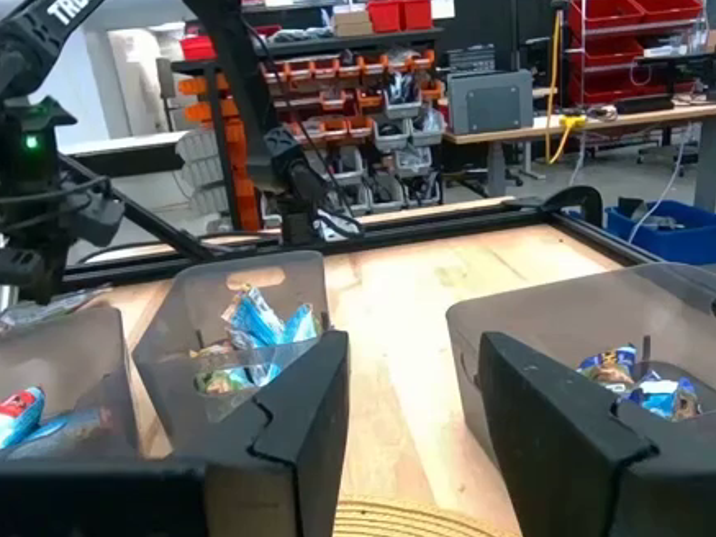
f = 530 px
distance from camera to the spot at pixel [18, 125]? -> 46.3 cm
distance from camera to the spot at pixel [497, 303]? -> 37.4 cm
distance from camera to the spot at pixel [146, 77]? -> 417.4 cm
distance from camera to the spot at pixel [336, 118]? -> 229.6 cm
